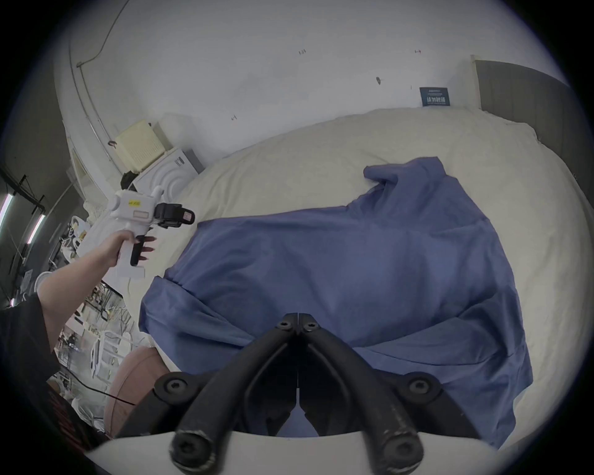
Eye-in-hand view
Query: Is it point (174, 234) or the shirt at pixel (352, 258) that's closer to the camera?
Result: The shirt at pixel (352, 258).
Query: Not the pixel distance, the real one: how far is the shirt at pixel (352, 258) from point (370, 267)? Report lengths in mm.
Result: My estimate is 26 mm.
Query: Which of point (343, 210) and point (190, 179) is at the front, depth-wise?
Result: Point (343, 210) sits closer.
Query: camera to point (370, 267) distance pls
Report lengths in mm.
Result: 193 mm or so.
Query: What's the straight distance from point (174, 234) over to point (190, 179)? Report lengths in mm.
Result: I get 1045 mm.
Query: Is point (435, 304) or point (268, 310) the nearer one?
Result: Closer: point (435, 304)
Query: From point (301, 247), how far is point (435, 304)? Report lengths in mm.
Result: About 188 mm apart.
